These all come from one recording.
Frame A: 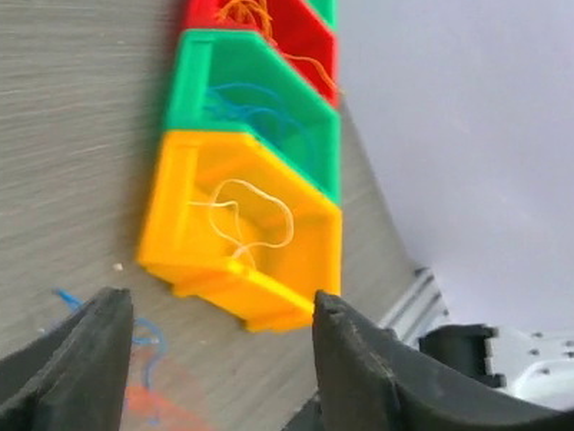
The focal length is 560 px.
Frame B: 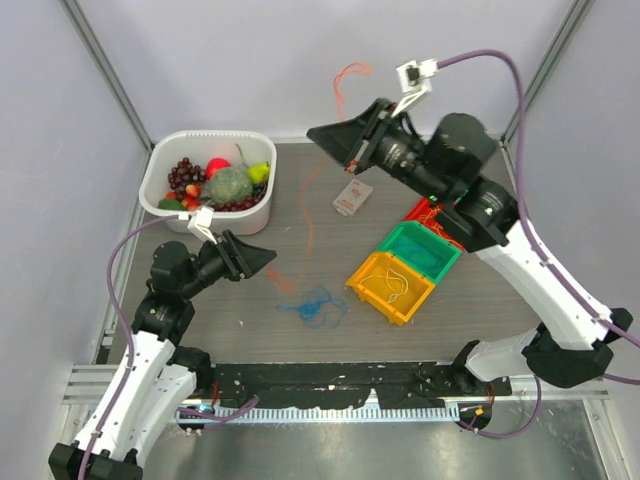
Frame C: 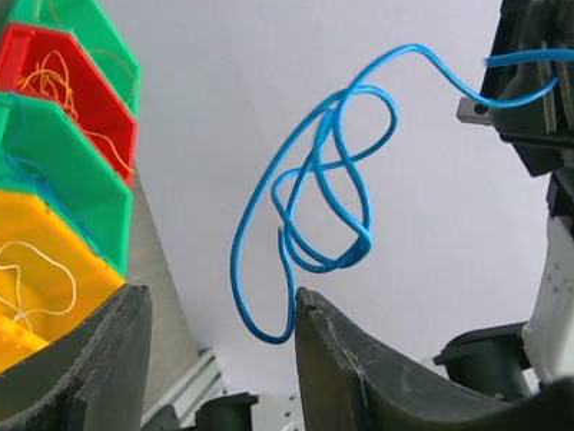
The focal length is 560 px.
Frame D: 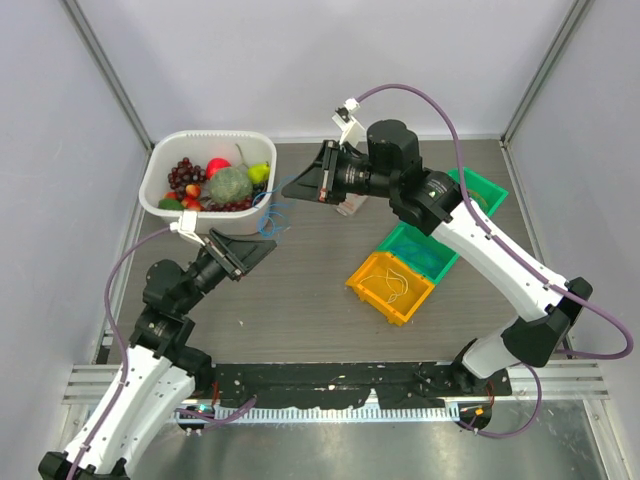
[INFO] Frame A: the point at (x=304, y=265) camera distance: 21 inches.
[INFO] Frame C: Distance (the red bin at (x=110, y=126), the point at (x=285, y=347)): 18 inches.
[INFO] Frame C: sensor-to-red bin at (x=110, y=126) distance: 26 inches.
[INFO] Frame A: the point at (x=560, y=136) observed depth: 30 inches.
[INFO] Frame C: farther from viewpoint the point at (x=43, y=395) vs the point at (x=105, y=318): The point at (x=105, y=318).
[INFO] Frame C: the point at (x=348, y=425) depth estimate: 3 inches.
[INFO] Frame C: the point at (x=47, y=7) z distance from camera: 26 inches.
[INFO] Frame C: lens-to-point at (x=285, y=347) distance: 35 inches.
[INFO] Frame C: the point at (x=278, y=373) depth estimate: 36 inches.
